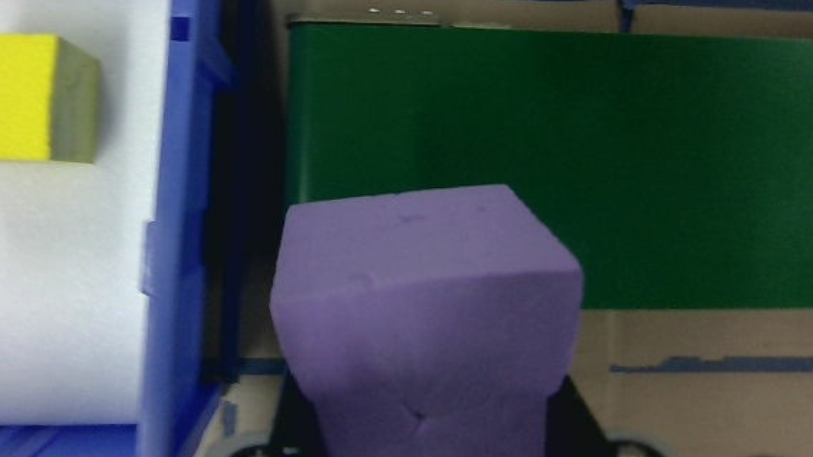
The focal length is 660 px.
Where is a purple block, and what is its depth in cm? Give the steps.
Pixel: (424, 303)
Endpoints: (279, 344), (573, 344)
Size in the image = 573 - 279 = 294 px
Physical size ≈ 5.9 cm
Depth = focal length · physical size / size in the image = 660 · 5.9 / 294 = 13.2 cm
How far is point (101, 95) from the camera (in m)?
0.38
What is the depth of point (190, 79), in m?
0.28
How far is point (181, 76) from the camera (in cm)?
27.8
